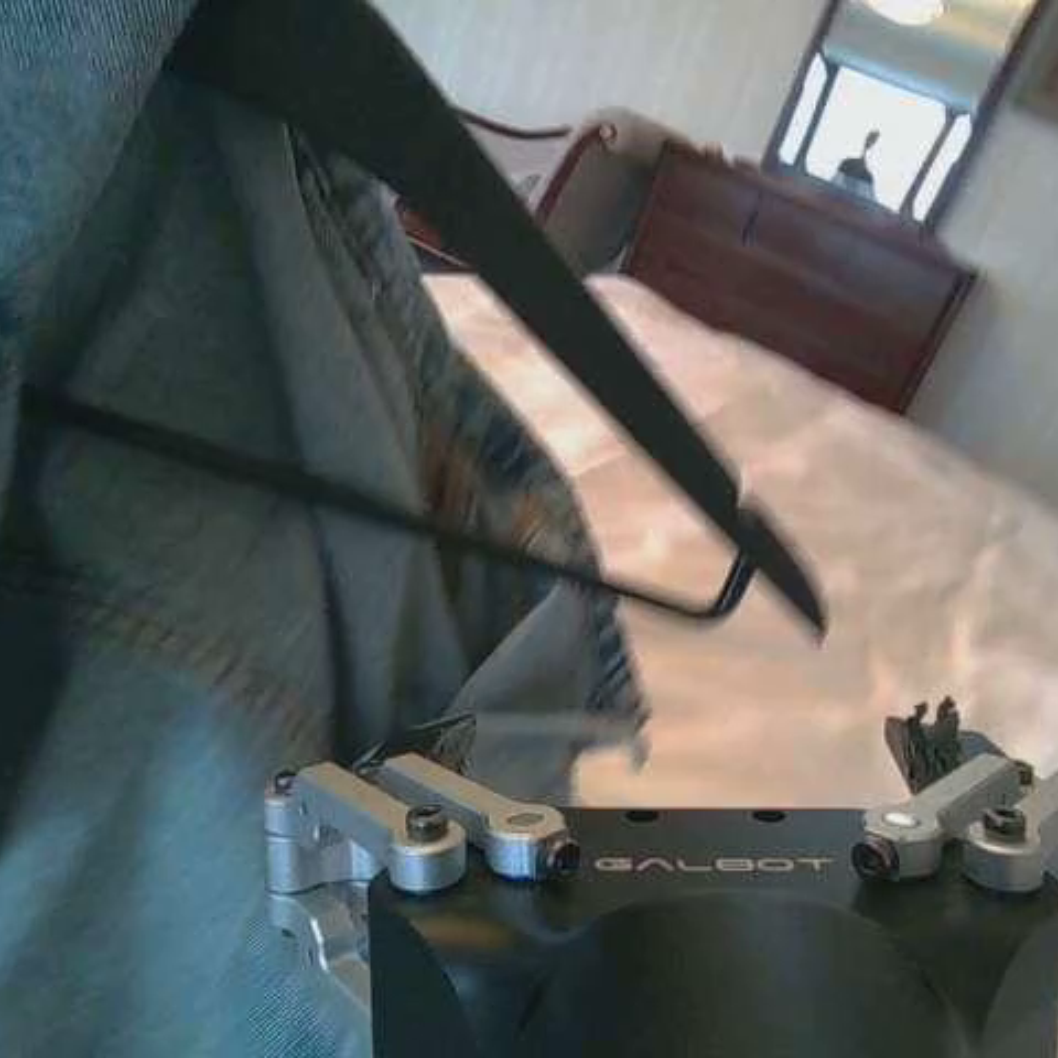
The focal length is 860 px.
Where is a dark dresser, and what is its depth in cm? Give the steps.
Pixel: (801, 270)
Edge pixels: (648, 196), (943, 337)
Size in pixels = sqrt((943 - 648)^2 + (337 - 196)^2) = 327 px
Real size: about 112.1 cm
Depth = focal length * real size / size in pixels = 860 * 112.1 / 327 = 294.8 cm
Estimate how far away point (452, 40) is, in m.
3.619
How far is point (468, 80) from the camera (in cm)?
364.0
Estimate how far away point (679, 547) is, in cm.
69.1
